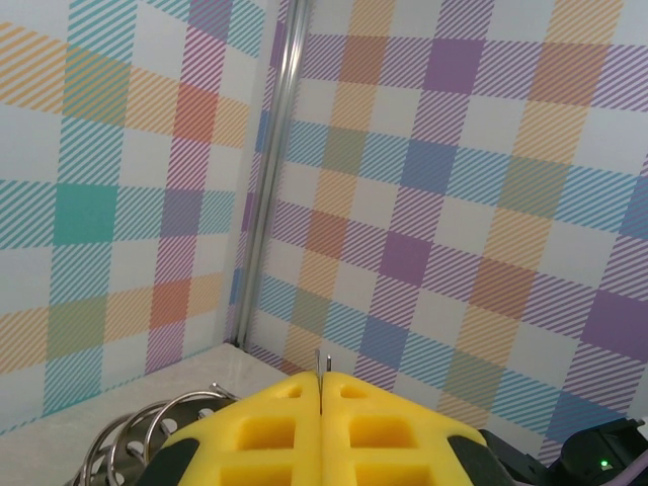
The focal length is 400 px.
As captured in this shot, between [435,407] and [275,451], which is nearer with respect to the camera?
[275,451]

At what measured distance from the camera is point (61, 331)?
0.585m

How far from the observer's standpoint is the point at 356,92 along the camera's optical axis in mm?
781

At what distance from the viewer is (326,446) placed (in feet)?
0.203

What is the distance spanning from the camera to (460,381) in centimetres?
72.2

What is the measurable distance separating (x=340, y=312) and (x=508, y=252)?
0.348 meters

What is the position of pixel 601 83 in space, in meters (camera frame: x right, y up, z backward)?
(0.422, 0.239, -0.585)

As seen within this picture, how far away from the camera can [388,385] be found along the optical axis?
789 mm

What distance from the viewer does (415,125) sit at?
728mm

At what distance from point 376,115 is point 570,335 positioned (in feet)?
1.668

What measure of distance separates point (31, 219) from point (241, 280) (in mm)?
474

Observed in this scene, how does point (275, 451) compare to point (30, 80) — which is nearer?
point (275, 451)

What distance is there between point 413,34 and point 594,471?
692 mm

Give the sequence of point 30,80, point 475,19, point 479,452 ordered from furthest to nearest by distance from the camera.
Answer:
point 475,19 → point 30,80 → point 479,452

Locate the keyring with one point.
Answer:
(122, 451)

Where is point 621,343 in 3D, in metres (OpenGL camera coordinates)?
(0.460, -0.151, -0.597)

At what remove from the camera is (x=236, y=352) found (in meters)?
0.870

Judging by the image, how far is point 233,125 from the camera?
30.50 inches
